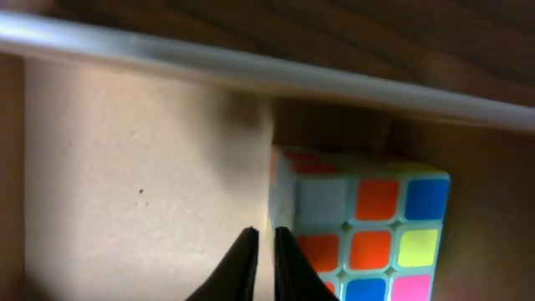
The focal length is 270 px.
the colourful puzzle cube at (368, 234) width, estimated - 1.6 centimetres.
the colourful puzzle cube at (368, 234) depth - 10.2 centimetres.
